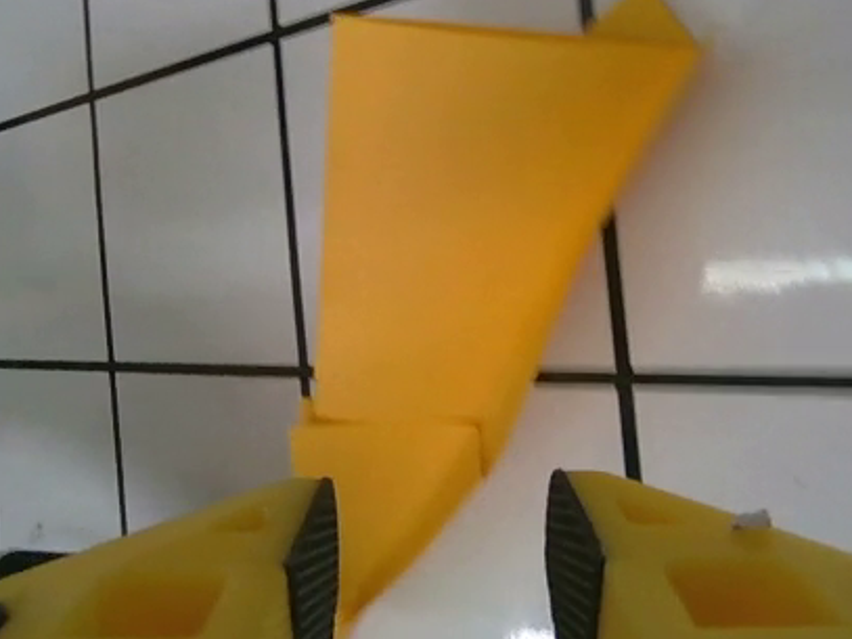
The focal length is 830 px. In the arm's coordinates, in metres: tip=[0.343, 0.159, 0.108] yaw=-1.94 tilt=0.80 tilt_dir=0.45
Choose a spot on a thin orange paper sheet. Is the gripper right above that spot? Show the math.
Thin orange paper sheet: pixel (482, 145)
Going straight down, the gripper lands at: (723, 391)
Gap right in the image ≈ -0.040 m
Gap up in the image ≈ 0.052 m
Image right, in the arm's axes = (cos(yaw), sin(yaw)) = (cos(-1.94), sin(-1.94)) = (-0.361, -0.933)
Image up, in the arm's axes = (-sin(yaw), cos(yaw)) = (0.933, -0.361)
Move = gap right · image right + gap up · image up = -0.040 · (-0.361, -0.933) + 0.052 · (0.933, -0.361) = (0.063, 0.019) m
New position = tip + move = (0.343, 0.159) + (0.063, 0.019) = (0.406, 0.178) m
Length of the move = √(0.063² + 0.019²) = 0.066 m
Lined up (within 0.02 m)? 0.066 ≥ 0.02, so no
